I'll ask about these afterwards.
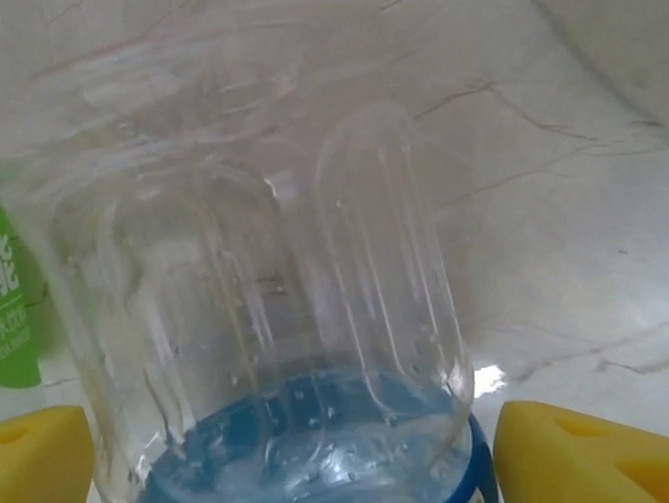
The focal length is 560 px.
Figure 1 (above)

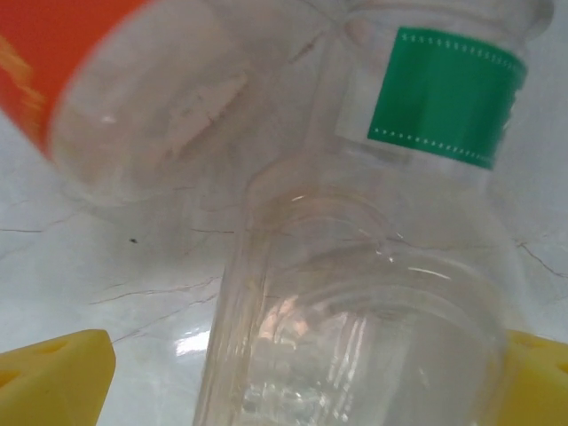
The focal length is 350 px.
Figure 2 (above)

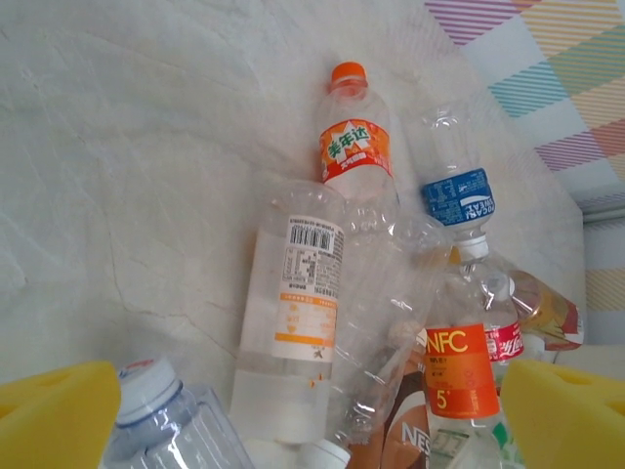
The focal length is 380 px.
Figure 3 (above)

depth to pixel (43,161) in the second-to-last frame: 4.7 inches
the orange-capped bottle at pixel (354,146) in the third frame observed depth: 11.1 inches
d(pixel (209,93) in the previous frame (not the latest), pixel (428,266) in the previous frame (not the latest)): 3.4 inches
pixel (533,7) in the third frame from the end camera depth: 4.6 inches
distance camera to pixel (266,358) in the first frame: 5.0 inches
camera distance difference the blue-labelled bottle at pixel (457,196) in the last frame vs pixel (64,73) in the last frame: 6.5 inches
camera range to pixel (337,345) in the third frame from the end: 5.0 inches
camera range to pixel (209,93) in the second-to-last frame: 4.2 inches
